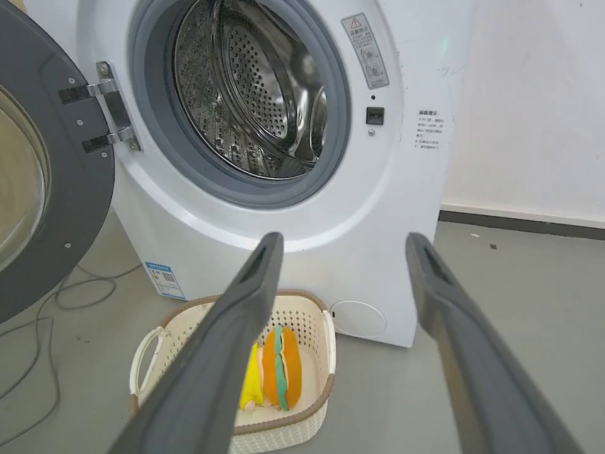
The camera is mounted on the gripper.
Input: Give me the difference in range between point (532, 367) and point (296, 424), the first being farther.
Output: roughly 129 mm
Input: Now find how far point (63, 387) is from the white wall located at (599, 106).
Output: roughly 1357 mm
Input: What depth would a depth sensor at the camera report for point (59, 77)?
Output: roughly 439 mm
